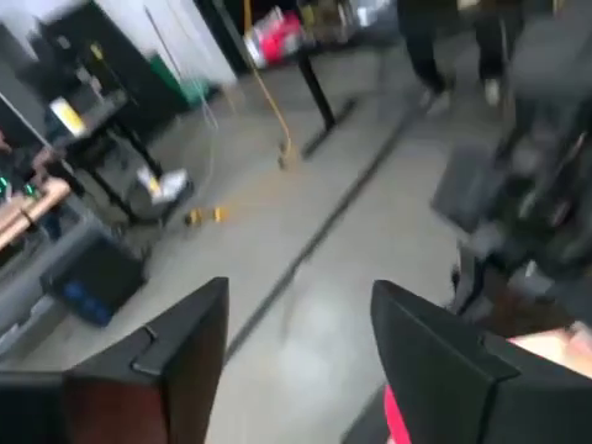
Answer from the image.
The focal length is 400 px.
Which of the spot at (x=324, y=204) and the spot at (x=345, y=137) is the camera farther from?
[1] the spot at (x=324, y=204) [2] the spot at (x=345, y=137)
2
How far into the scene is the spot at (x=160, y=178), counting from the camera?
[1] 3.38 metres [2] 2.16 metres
1
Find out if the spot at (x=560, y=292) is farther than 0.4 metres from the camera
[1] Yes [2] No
2
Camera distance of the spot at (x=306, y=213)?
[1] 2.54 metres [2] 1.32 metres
1
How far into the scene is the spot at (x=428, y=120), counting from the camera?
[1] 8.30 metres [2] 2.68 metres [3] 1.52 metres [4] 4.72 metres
2
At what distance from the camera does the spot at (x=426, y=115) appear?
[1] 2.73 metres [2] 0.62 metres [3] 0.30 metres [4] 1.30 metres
1
